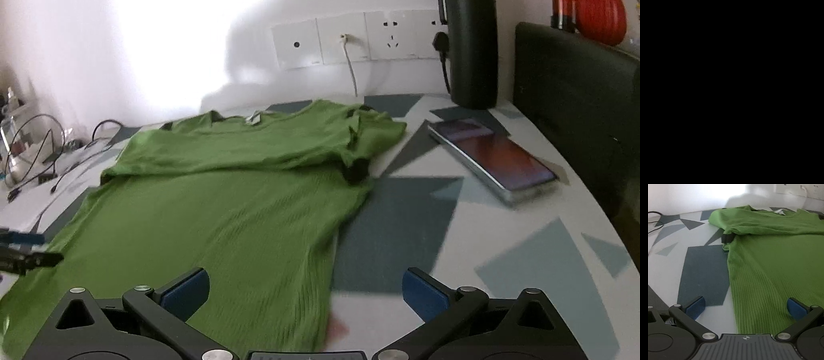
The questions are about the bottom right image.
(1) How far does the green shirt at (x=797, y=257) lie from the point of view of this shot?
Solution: approximately 21.3 centimetres
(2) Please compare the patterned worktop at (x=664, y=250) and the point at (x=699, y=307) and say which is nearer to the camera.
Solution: the point at (x=699, y=307)
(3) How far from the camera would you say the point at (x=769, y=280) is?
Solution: approximately 17.5 centimetres
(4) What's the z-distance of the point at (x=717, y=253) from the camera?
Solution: approximately 23.7 centimetres
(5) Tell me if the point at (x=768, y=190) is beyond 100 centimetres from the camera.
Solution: no
